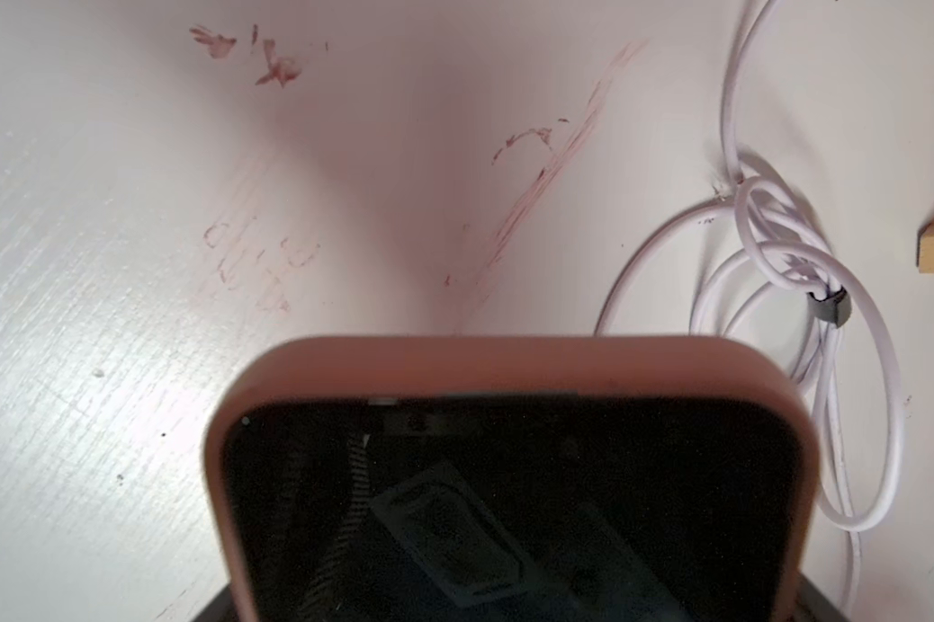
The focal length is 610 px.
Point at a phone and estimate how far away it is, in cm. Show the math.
Location: (451, 620)
Endpoints: (229, 567), (796, 567)
Size in pixels = 796 − 229 = 567 px
Real size ≈ 7.7 cm
Depth = focal length × real size / size in pixels = 610 × 7.7 / 567 = 8.3 cm
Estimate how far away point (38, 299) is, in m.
0.150
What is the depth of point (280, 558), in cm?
8.2
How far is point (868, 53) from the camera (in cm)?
23.5
